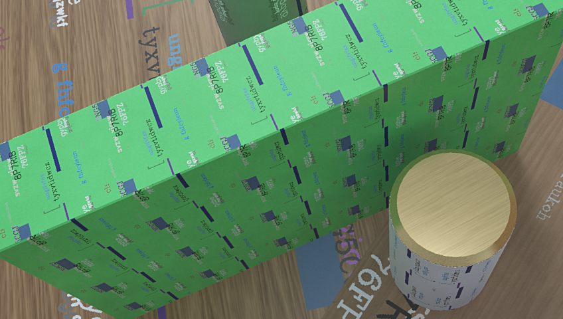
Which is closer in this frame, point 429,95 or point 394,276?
point 429,95

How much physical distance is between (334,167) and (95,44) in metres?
0.291

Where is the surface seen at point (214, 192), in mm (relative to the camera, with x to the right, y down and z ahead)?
(-35, 17, 361)

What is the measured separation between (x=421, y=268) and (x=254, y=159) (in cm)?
11.1

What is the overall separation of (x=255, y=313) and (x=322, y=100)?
7.92 inches

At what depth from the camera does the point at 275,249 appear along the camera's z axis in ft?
1.565

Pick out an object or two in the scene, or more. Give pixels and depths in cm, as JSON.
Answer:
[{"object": "can", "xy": [448, 226], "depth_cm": 35.8}]

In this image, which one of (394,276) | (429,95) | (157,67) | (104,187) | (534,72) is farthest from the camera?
(157,67)

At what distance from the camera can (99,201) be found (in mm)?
329

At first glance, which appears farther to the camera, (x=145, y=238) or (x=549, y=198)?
(x=549, y=198)

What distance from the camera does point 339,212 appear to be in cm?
46.3

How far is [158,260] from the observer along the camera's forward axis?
41.2 centimetres

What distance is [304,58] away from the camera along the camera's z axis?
344mm

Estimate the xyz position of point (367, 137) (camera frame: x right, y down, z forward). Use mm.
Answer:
(47, -12, 376)

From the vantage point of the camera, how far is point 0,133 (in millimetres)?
567

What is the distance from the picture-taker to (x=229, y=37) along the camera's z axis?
51.3 cm

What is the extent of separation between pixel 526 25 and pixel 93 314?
0.347 meters

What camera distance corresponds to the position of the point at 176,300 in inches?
19.22
